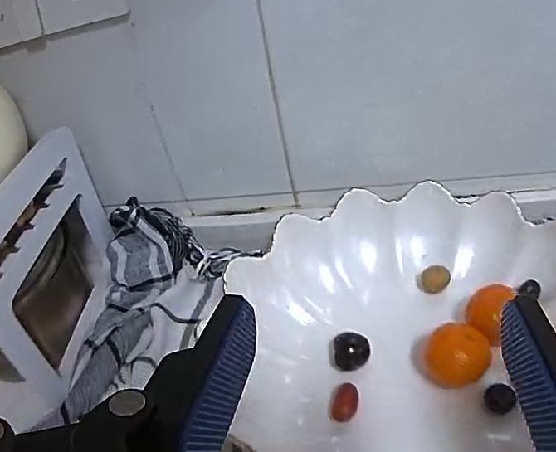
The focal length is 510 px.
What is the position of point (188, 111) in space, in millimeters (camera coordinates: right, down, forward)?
(-78, -96, 426)

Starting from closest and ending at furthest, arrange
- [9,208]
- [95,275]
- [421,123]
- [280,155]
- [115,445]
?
1. [115,445]
2. [9,208]
3. [421,123]
4. [280,155]
5. [95,275]

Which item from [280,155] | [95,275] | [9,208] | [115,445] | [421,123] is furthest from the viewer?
[95,275]

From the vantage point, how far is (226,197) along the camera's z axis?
1.570 feet

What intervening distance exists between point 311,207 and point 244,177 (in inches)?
2.66

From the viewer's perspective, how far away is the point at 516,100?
0.374 m

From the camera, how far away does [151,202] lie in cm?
49.6

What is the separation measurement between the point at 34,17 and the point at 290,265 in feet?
1.001

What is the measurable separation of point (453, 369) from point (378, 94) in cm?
21.9

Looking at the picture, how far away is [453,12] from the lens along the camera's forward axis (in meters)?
0.338

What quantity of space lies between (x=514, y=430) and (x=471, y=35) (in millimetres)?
288

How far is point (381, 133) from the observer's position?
1.355ft

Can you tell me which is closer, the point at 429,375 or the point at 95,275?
the point at 429,375

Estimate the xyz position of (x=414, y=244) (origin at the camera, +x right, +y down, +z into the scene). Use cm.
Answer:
(11.4, 1.6, 41.8)

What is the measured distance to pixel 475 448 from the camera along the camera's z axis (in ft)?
0.948

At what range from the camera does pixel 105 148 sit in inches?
18.22

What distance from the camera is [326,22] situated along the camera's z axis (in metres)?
0.361

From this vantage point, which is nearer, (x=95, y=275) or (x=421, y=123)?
(x=421, y=123)

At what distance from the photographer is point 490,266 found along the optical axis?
1.283 ft

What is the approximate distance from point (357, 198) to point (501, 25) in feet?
0.605

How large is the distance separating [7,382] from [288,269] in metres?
0.293

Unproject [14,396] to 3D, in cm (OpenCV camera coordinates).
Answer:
(-24.7, 15.8, 40.6)

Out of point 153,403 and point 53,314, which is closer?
point 153,403
